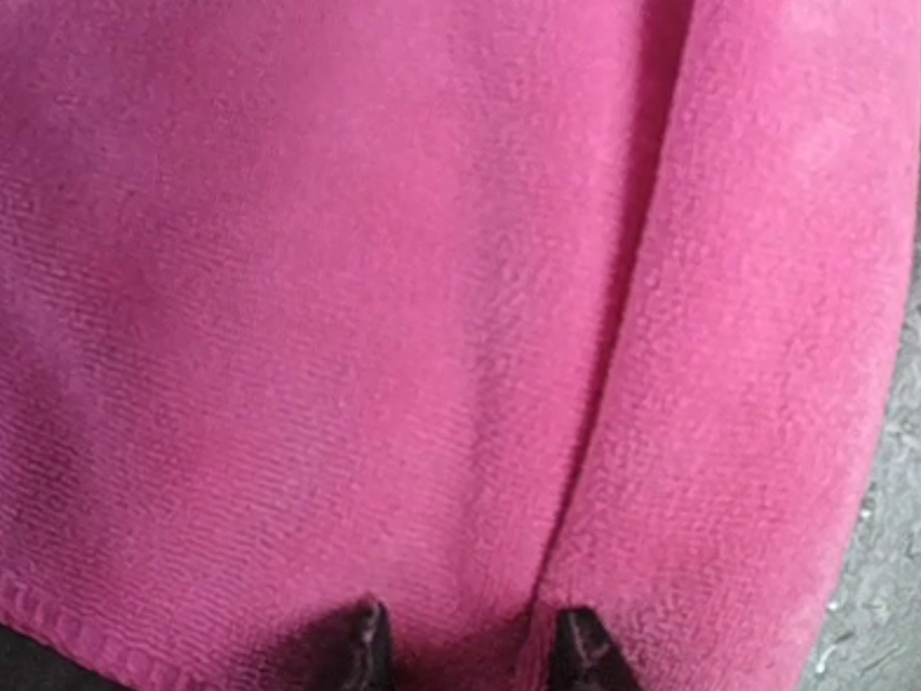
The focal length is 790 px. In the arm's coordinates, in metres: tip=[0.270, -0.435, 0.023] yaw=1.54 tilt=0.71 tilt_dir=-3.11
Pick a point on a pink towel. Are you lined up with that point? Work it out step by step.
Pink towel: at (264, 198)
Spot straight below the gripper: (472, 645)
Offset right in the image ≈ -0.028 m
Offset up in the image ≈ 0.058 m
Image right, in the arm's axes = (cos(yaw), sin(yaw)) = (cos(1.54), sin(1.54)) = (0.031, 1.000)
Image up, in the arm's axes = (-sin(yaw), cos(yaw)) = (-1.000, 0.031)
Move = offset right × image right + offset up × image up = -0.028 × (0.031, 1.000) + 0.058 × (-1.000, 0.031) = (-0.059, -0.026) m
Goal = tip + move = (0.270, -0.435) + (-0.059, -0.026) = (0.211, -0.461) m
Length of the move = √((-0.059)² + (-0.026)²) = 0.064 m
Lined up (within 0.02 m)? 0.064 ≥ 0.02, so no
